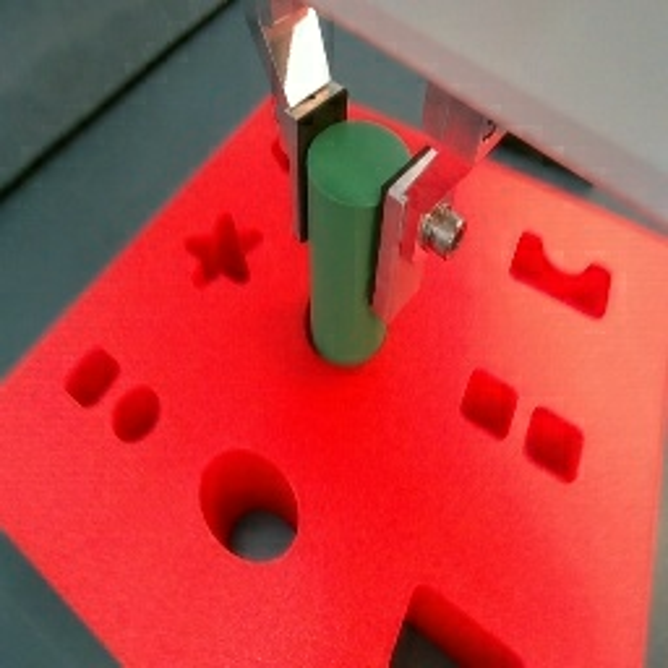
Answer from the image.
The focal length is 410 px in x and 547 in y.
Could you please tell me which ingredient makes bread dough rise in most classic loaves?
Yeast
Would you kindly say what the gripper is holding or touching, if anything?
A green cylindrical peg.
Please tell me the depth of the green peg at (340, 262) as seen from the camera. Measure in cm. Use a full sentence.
From the viewpoint of this photo, the green peg at (340, 262) is 13.1 cm away.
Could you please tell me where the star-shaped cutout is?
The star-shaped cutout is in the red board.
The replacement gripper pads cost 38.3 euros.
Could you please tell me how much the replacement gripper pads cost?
38.3 euros
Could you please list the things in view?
A metal gripper, a green cylinder and a red board with holes of various shapes are in view, on a dark grey surface.
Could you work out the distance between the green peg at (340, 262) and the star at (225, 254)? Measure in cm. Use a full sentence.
Between the green peg at (340, 262) and the star at (225, 254), the distance is 9.9 cm.
